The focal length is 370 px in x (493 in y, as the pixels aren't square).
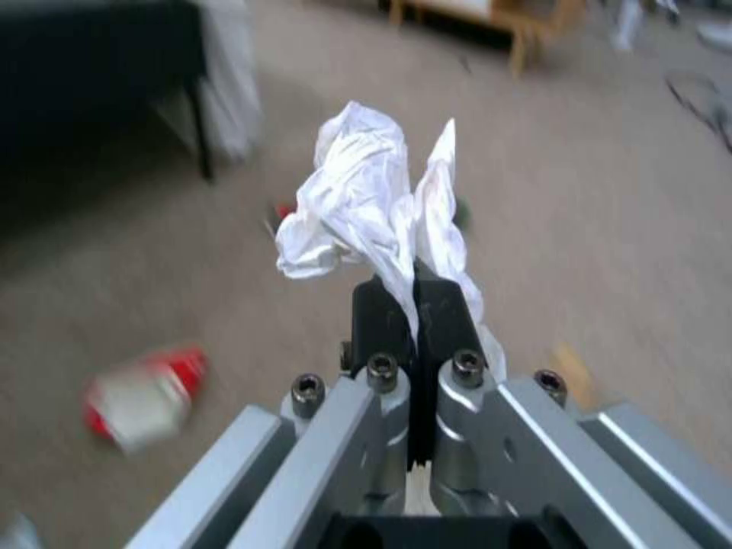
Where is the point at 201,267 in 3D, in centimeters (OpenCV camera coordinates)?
(-22.3, -0.5, 49.6)

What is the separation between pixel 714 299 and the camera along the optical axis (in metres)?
0.561

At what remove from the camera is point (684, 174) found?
0.730 m

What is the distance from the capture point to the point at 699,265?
59.6 cm

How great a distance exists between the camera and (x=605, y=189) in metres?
0.680

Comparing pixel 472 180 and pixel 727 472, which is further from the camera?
pixel 472 180

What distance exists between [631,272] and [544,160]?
222 millimetres

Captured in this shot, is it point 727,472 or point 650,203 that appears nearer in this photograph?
point 727,472

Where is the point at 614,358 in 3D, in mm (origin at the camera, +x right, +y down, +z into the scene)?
(329, 86, 486)

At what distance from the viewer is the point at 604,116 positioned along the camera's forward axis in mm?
820

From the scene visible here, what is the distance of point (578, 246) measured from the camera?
593mm

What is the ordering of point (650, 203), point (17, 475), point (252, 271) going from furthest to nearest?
1. point (650, 203)
2. point (252, 271)
3. point (17, 475)

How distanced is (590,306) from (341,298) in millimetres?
359

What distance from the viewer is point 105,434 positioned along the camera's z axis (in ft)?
1.233

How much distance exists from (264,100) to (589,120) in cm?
69.4

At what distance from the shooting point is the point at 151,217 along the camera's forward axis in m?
0.532

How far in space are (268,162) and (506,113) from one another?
0.504 m

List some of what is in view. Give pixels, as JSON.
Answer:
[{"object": "crumpled white tissue", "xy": [374, 205]}]
